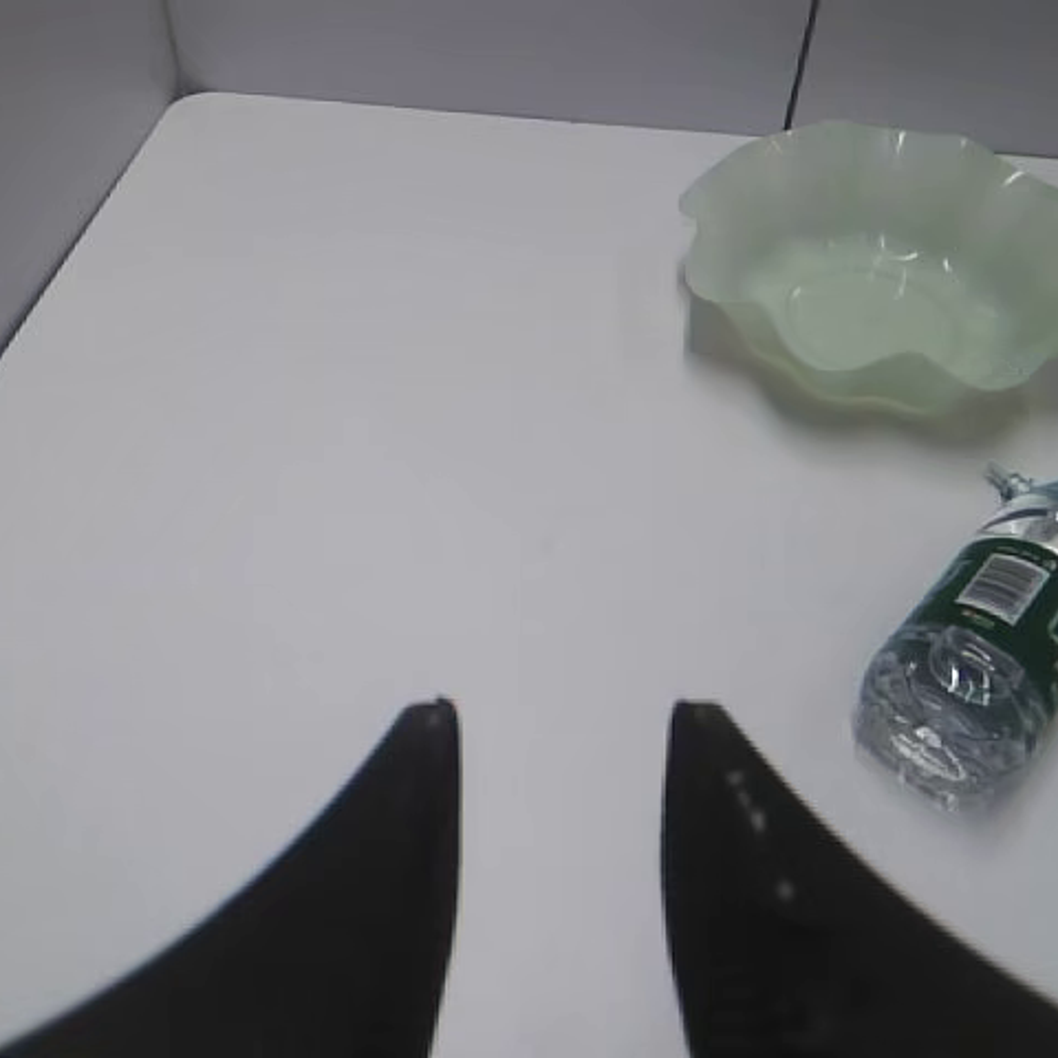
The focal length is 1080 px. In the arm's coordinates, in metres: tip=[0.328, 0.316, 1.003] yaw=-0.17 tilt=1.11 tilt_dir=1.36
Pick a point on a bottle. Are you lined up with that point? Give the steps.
Bottle: at (997, 629)
Going straight down, the gripper lands: below the picture
Offset right in the picture ≈ 0.166 m
Offset up in the picture ≈ 0.159 m
Picture right, in the arm's axes = (cos(yaw), sin(yaw)) = (cos(-0.17), sin(-0.17)) = (0.986, -0.169)
Picture up, in the arm's axes = (-sin(yaw), cos(yaw)) = (0.169, 0.986)
Move = offset right × picture right + offset up × picture up = 0.166 × (0.986, -0.169) + 0.159 × (0.169, 0.986) = (0.191, 0.129) m
Target = tip + move = (0.328, 0.316) + (0.191, 0.129) = (0.519, 0.445) m
Distance to move = √(0.191² + 0.129²) = 0.230 m
Lined up (within 0.02 m)? 0.230 ≥ 0.02, so no
